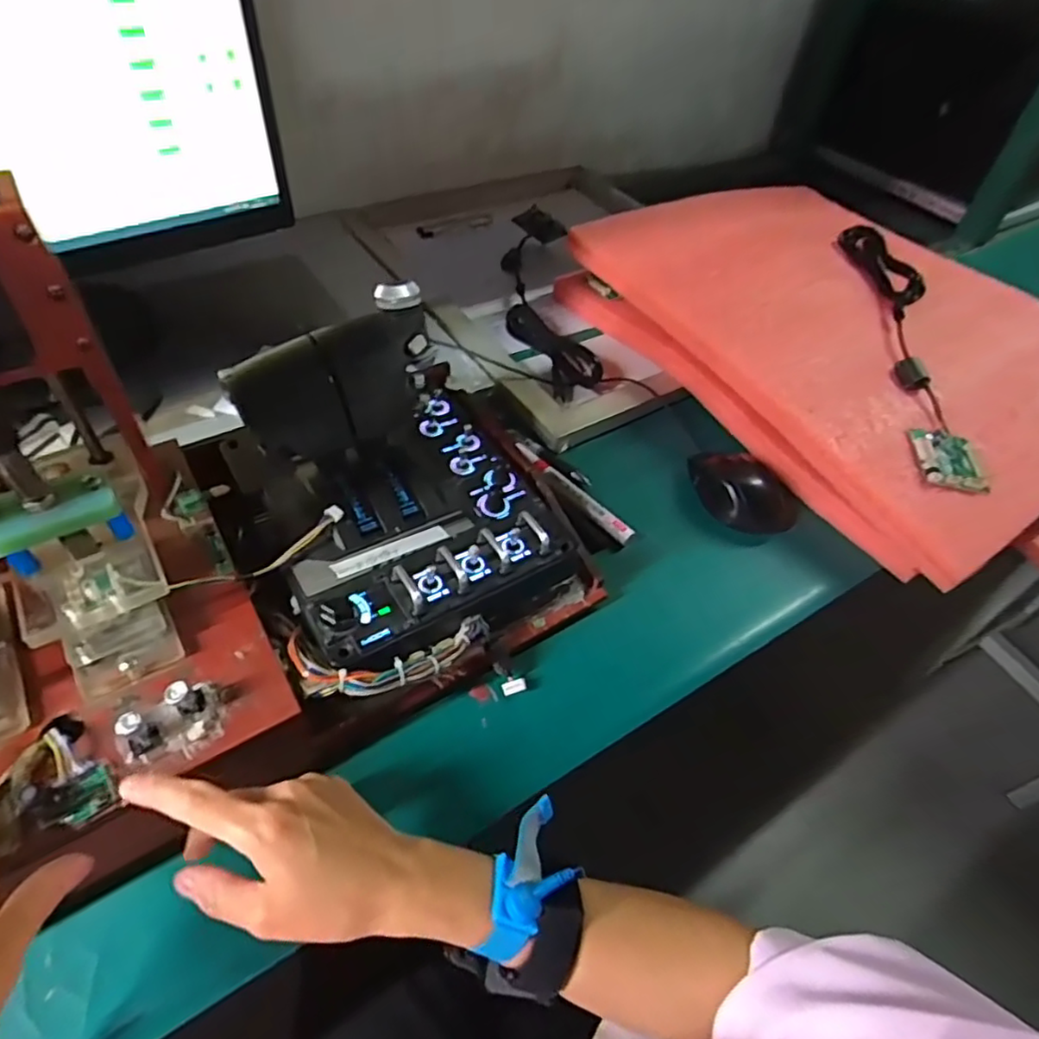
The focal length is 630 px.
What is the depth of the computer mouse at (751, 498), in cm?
56.3
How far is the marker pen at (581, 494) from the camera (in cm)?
55.9
